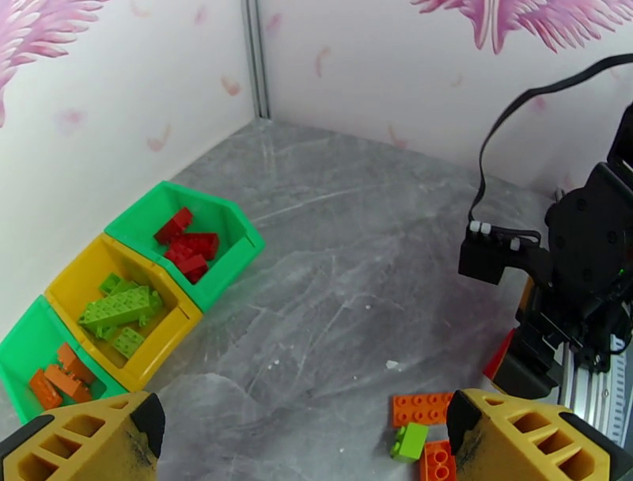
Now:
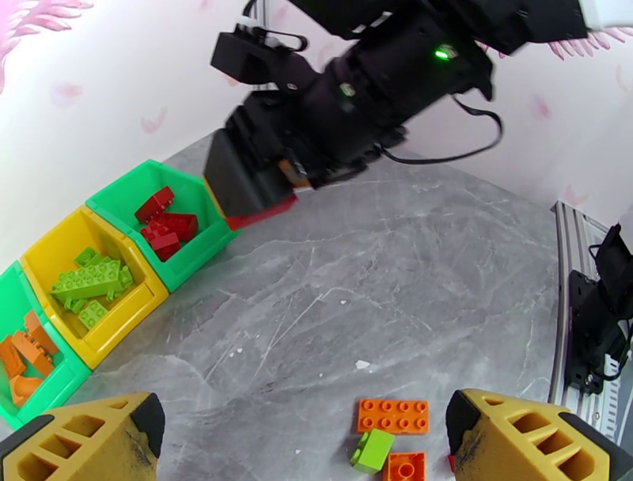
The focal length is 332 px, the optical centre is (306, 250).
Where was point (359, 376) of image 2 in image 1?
[390, 375]
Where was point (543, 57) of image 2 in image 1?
[537, 51]
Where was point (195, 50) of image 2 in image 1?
[193, 64]
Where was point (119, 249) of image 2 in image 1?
[147, 275]
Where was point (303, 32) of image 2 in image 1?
[299, 36]
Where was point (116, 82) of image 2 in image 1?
[119, 104]
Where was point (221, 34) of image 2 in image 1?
moved
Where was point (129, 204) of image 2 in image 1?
[148, 228]
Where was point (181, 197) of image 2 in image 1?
[200, 216]
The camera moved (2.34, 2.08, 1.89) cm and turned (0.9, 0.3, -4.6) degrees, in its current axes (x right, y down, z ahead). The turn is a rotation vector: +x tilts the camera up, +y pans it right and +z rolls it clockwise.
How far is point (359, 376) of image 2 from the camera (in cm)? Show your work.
Match in image 1: (390, 375)
Lens distortion: too large to triangulate
Estimated depth ≈ 29.2 cm
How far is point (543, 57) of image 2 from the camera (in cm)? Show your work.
Match in image 1: (537, 51)
Lens distortion: too large to triangulate
Estimated depth ≈ 37.8 cm
